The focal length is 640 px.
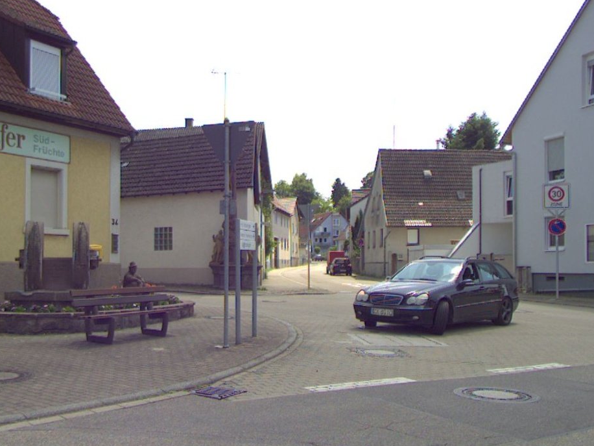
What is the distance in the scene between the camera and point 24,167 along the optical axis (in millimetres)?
15390

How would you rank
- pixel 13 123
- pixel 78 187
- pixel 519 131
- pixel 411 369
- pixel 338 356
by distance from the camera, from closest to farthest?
1. pixel 411 369
2. pixel 338 356
3. pixel 13 123
4. pixel 78 187
5. pixel 519 131

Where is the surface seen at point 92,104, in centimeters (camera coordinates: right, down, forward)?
(-576, -321, 1748)

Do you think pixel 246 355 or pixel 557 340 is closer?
pixel 246 355

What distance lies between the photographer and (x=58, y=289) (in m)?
10.9

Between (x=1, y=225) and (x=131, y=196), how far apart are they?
44.3ft

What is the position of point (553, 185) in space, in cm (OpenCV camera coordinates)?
(923, -125, 2496)

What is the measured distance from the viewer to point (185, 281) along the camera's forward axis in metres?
26.3

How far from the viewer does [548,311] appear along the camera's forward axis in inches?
665

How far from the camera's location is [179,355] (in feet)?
26.6

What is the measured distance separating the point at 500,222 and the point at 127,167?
22091mm

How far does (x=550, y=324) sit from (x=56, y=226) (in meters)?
11.8

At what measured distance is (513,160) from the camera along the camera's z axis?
28.9 metres

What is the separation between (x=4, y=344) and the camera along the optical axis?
8.40 metres

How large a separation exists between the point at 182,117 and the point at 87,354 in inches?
1708

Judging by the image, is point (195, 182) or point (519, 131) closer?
point (195, 182)

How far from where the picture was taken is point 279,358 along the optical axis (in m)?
8.37

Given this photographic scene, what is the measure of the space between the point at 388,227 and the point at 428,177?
17.9 ft

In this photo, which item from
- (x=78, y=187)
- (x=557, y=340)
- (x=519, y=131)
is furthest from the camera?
(x=519, y=131)

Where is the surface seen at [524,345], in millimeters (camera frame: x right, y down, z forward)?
(3536, 1874, 10618)

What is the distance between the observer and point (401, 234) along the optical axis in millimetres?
47252

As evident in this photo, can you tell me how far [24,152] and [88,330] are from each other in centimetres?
781

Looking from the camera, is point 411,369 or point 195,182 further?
point 195,182
